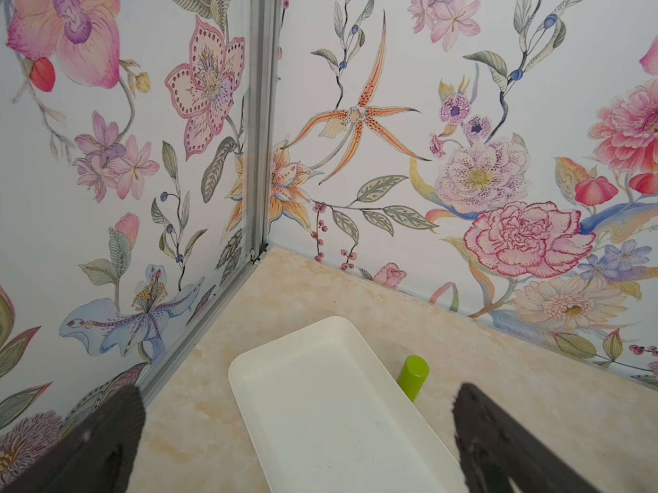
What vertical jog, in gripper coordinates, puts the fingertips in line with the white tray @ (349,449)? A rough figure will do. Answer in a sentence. The up/down move of the end effector in its own frame that lines it up with the white tray @ (349,449) is 0.30 m down.
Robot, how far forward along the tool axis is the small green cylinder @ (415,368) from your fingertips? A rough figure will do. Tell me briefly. 0.22 m ahead.
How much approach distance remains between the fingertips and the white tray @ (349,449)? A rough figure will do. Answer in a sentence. I'd say 0.16 m.
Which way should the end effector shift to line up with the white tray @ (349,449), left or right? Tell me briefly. My answer: right.
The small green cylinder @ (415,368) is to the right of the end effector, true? yes
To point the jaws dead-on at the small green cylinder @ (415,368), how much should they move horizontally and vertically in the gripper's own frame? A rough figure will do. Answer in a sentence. Go 0.15 m to the right and 0.25 m down.
